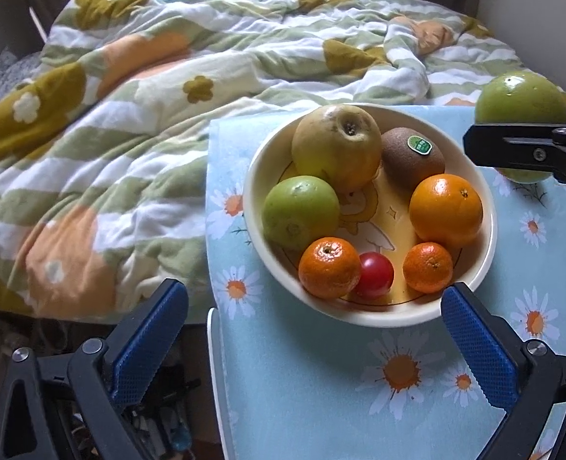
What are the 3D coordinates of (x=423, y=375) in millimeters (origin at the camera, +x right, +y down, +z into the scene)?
(95, 107, 179)

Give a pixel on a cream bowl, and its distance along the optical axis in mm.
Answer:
[413, 311], 175 mm

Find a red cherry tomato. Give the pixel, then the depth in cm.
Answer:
(375, 274), 18.5 cm

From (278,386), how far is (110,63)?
72.1 centimetres

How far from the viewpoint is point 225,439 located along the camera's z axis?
5.62 inches

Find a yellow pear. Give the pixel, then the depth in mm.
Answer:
(338, 147), 200 mm

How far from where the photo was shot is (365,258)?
19.3cm

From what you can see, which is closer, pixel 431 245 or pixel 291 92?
pixel 431 245

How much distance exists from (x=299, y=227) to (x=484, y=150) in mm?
117

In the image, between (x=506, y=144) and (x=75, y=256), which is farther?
(x=75, y=256)

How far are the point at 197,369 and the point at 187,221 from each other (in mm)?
433

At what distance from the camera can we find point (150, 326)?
87mm

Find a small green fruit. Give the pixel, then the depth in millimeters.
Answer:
(301, 213), 187 millimeters

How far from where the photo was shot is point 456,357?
0.18m

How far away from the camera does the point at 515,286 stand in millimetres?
202

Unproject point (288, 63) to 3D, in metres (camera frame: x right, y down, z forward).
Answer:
(0.005, -0.372, 0.606)

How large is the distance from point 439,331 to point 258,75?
60.2 cm

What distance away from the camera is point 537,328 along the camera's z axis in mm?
181

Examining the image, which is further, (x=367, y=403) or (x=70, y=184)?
(x=70, y=184)

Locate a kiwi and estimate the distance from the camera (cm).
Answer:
(409, 157), 22.1 cm

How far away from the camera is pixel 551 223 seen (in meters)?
0.23

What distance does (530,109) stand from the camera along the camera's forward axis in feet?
0.29
